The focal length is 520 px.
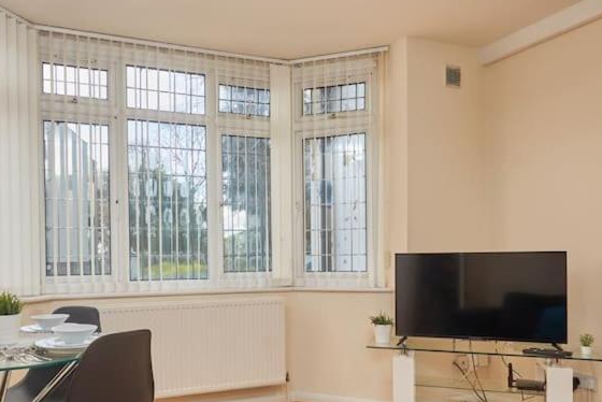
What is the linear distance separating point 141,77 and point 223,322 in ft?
6.50

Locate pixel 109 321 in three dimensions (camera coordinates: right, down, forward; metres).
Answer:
(-1.35, 0.85, 3.40)

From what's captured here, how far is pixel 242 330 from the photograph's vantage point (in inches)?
154

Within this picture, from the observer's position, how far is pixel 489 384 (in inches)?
168

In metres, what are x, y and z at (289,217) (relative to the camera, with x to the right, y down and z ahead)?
(-0.12, 0.15, 4.32)

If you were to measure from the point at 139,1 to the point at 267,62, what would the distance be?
1.33 meters

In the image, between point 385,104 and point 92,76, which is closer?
point 92,76

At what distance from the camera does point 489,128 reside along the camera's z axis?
4.61 metres

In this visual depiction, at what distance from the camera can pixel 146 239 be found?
3.79 m

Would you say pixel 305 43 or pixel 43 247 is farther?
pixel 305 43

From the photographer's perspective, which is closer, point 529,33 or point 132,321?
point 132,321

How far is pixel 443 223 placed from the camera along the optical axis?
433cm

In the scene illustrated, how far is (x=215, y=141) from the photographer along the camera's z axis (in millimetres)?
4163

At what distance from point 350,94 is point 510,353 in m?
2.31

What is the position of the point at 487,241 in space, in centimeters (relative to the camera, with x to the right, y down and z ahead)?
(149, 35, 453)

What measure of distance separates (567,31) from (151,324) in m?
3.57

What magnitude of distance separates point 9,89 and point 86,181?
781mm

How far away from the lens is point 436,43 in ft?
14.5

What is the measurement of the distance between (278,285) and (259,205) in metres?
0.68

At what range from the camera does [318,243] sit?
14.3 feet

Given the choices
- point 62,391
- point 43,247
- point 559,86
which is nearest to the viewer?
point 62,391

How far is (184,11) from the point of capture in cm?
353

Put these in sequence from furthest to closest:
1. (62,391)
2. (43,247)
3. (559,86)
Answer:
(559,86), (43,247), (62,391)
